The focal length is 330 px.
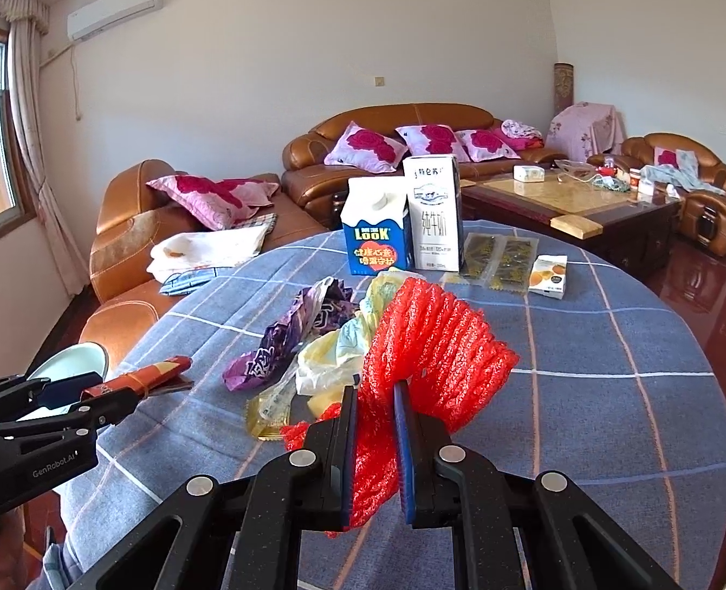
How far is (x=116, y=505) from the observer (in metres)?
0.145

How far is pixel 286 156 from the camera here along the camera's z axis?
7.677 feet

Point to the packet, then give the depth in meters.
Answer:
(150,374), 0.200 meters

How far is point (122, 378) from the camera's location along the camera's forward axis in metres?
0.182

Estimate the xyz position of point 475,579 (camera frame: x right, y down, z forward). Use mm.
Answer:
(19, 47, 38)

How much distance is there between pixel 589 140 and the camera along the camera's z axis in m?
2.553

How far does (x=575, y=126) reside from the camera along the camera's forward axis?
266.9 cm

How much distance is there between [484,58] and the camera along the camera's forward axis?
2.685m

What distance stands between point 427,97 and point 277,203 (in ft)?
6.201

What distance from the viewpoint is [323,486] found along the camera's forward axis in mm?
69

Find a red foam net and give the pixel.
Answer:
(429, 344)

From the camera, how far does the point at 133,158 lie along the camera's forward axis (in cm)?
198.0

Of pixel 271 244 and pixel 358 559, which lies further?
pixel 271 244

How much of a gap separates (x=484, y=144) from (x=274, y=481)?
2.745 meters

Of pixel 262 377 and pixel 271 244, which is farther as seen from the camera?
pixel 271 244

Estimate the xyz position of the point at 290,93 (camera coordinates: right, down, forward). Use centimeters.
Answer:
(-58.5, -160.8, 228.5)

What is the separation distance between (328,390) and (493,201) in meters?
1.246

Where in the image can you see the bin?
(72,361)

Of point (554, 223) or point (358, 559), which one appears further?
point (554, 223)

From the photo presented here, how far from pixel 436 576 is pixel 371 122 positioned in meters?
2.670
